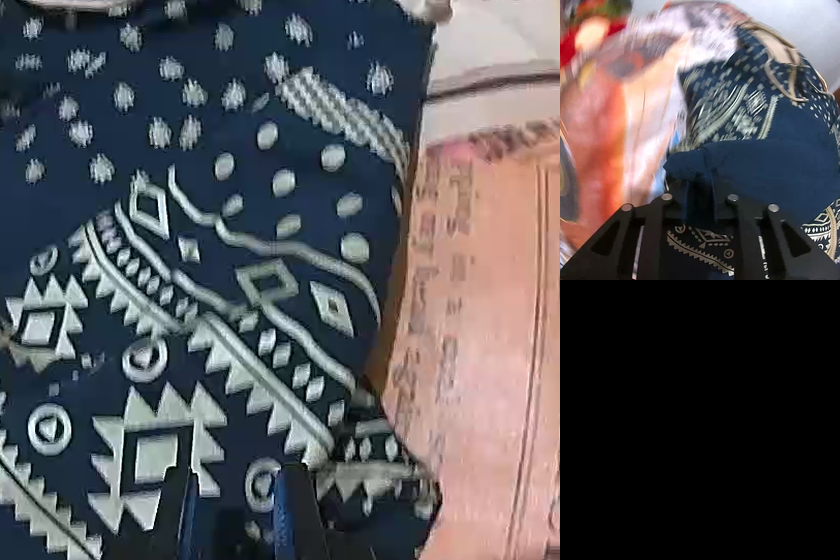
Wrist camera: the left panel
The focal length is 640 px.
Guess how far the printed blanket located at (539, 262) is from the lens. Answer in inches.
around 7.4 inches
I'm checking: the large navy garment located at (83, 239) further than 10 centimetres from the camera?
yes
